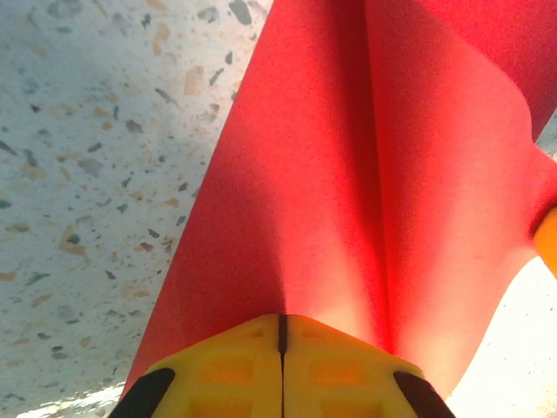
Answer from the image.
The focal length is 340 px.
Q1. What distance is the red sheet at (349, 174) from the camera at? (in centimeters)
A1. 8 centimeters.

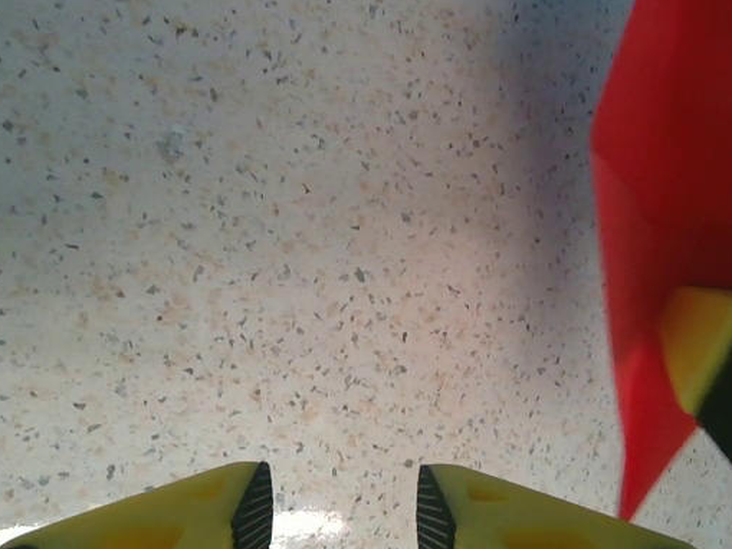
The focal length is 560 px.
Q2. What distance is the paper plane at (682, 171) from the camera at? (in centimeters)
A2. 16 centimeters.

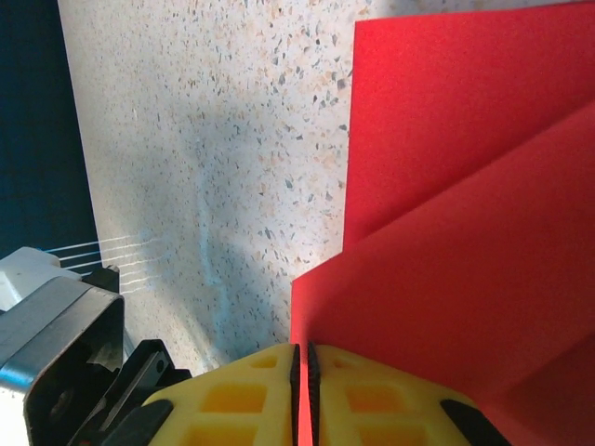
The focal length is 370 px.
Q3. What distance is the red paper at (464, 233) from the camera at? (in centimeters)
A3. 7 centimeters.

